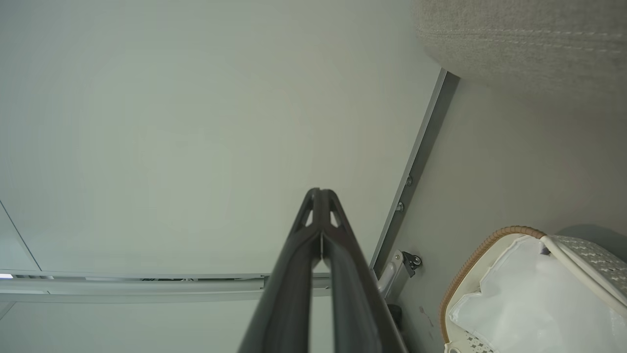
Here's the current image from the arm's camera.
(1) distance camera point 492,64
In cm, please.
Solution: 21.3 cm
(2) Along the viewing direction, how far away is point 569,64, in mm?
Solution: 143 mm
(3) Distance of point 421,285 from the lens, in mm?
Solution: 753 mm
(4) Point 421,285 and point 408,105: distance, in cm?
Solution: 55.2 cm
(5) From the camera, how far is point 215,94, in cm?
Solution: 56.8 cm
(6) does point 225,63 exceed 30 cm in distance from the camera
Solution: Yep
